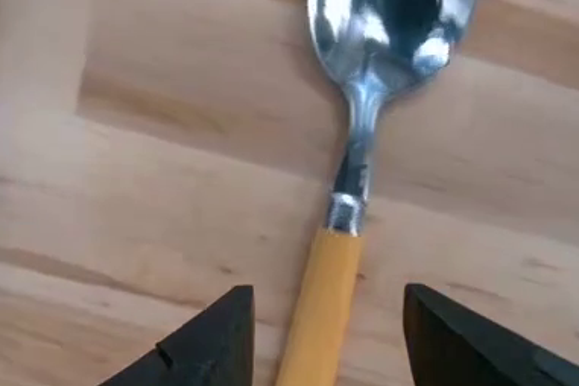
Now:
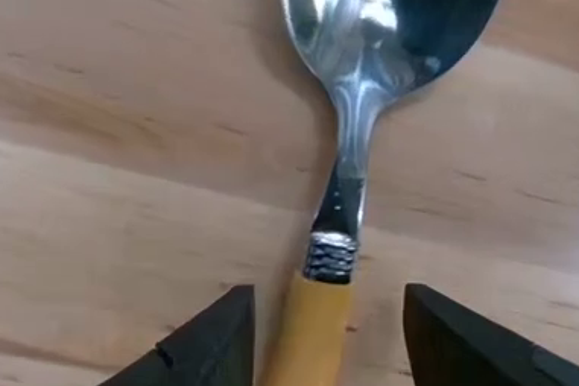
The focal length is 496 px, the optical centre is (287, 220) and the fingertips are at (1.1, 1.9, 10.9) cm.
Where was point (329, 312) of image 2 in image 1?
[344, 257]
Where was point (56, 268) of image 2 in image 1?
[144, 220]
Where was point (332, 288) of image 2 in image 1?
[346, 238]
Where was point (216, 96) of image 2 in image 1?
[261, 94]
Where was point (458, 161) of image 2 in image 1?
[448, 146]
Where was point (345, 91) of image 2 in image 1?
[355, 91]
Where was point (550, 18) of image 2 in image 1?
[516, 37]
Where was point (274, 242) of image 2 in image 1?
[302, 204]
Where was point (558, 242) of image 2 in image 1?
[533, 213]
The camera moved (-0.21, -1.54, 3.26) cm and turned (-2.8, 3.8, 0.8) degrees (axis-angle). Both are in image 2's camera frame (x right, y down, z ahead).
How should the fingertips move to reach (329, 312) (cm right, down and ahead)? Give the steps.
Match in image 1: (344, 257)
Lens distortion: small
Without the rotation = (344, 257) rotated by (2.8, -3.8, -0.8) degrees = (311, 232)
Parallax in y = 232 − 312 = -80 px
Pixels from centre = 232 − 220 = 12 px
Depth = (focal length × move down − pixels from centre × move ahead) ÷ parallax = (496 × (-1.54) − 12 × 3.26) ÷ (-80) = (-763.84 − 39.12) ÷ (-80) = -802.96 ÷ (-80) = 10.0 cm
Right of the camera = (x − centre x) × depth ÷ focal length = (329 − 287) × 10.0 ÷ 496 = 0.8 cm
Down from the camera = (y − centre y) × depth ÷ focal length = (312 − 220) × 10.0 ÷ 496 = 1.9 cm
Offset = (right, down, depth) − fingertips = (0.8, 1.9, 10.0) − (1.1, 1.9, 10.9) = (-0.3, 0.0, -0.9) cm
Between the fingers? yes
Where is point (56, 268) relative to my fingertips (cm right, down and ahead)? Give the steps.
Match in image 1: (144, 220)
Lens distortion: small
Without the rotation = (144, 220) rotated by (2.8, -3.8, -0.8) degrees = (107, 198)
Parallax in y = 198 − 268 = -70 px
Pixels from centre = 198 − 220 = -22 px
Depth = (focal length × move down − pixels from centre × move ahead) ÷ parallax = (496 × (-1.54) − (-22) × 3.26) ÷ (-70) = (-763.84 − (-71.72)) ÷ (-70) = -692.12 ÷ (-70) = 9.9 cm
Right of the camera = (x − centre x) × depth ÷ focal length = (56 − 287) × 9.9 ÷ 496 = -4.6 cm
Down from the camera = (y − centre y) × depth ÷ focal length = (268 − 220) × 9.9 ÷ 496 = 1.0 cm
Offset = (right, down, depth) − fingertips = (-4.6, 1.0, 9.9) − (1.1, 1.9, 10.9) = (-5.7, -0.9, -1.0) cm
Between the fingers? no
